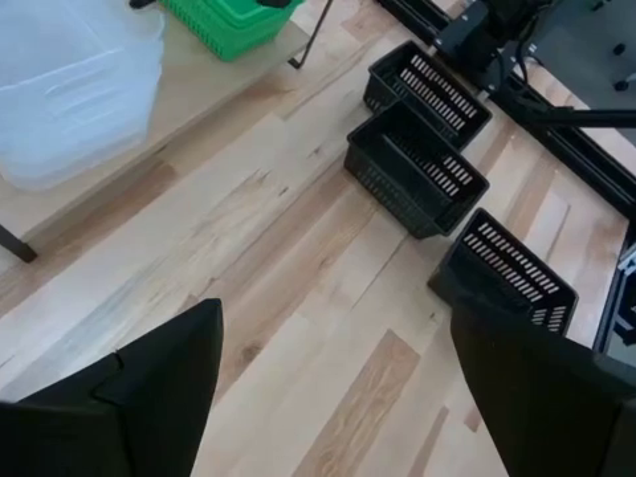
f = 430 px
sensor-to-spot at (141, 123) distance - 369 mm
the spot at (231, 425) → the spot at (237, 273) length - 138 mm
foreground pick, the spot at (231, 425) vs the spot at (353, 273) - the spot at (231, 425)
